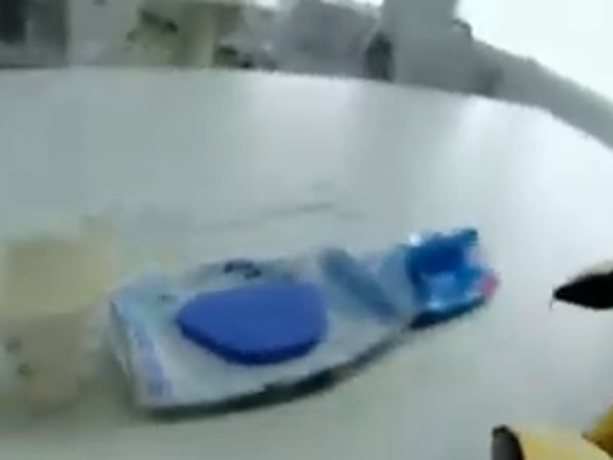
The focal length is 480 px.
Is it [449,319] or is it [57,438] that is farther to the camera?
[449,319]

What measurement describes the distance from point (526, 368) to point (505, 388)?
0.040m

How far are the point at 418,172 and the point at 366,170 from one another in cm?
9.3

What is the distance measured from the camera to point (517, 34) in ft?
7.472

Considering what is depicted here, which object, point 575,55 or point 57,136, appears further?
point 575,55

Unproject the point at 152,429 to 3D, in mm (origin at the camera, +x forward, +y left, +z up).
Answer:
(235, 81, -110)

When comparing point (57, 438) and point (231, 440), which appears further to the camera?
point (231, 440)

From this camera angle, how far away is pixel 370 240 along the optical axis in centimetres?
48.2

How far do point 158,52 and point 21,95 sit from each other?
2.708 meters

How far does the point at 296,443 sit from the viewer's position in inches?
9.99

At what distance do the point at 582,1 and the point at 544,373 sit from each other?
235.7 centimetres

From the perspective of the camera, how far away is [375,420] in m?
0.283

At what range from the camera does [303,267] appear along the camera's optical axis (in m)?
0.395

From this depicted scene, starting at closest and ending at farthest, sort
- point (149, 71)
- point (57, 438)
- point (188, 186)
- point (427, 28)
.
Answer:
point (57, 438) < point (188, 186) < point (149, 71) < point (427, 28)

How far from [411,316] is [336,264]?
78 mm

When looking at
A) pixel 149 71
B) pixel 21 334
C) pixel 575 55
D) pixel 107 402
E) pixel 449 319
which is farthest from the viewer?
pixel 575 55

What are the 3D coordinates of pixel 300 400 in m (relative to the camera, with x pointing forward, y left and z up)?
(0.284, 0.001, -0.105)

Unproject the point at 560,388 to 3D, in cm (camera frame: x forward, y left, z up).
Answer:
(34.6, -21.9, -12.9)

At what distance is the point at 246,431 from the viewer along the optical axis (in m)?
0.252

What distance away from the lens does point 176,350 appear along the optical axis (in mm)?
284

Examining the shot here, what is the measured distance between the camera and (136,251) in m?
0.370

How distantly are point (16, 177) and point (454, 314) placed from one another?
44.5 cm

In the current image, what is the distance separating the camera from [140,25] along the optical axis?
9.414ft
